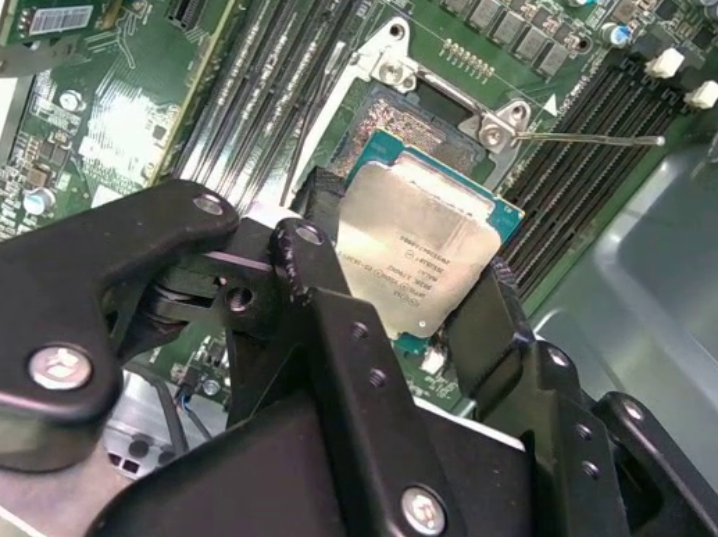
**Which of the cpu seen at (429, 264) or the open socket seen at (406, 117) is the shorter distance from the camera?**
The cpu

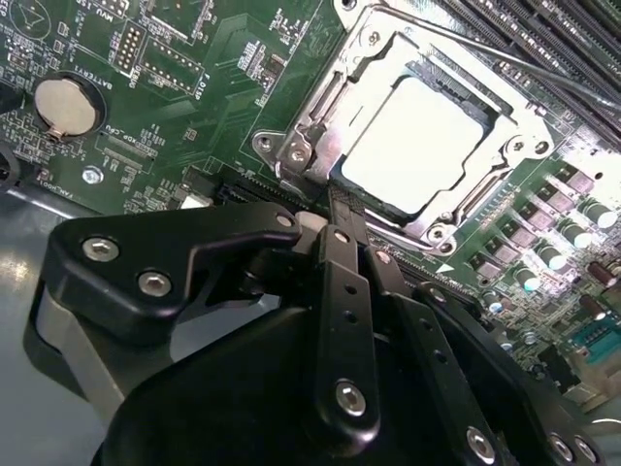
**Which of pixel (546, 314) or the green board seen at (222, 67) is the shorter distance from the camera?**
The green board seen at (222, 67)

